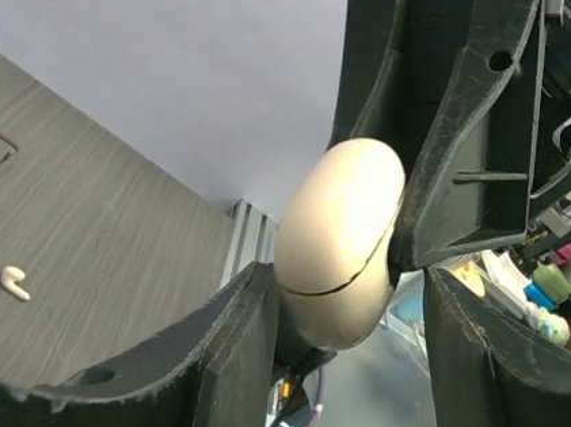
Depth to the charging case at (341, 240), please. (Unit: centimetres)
about 11.7 cm
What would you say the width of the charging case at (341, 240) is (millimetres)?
about 27 mm
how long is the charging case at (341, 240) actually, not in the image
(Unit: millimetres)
about 53 mm
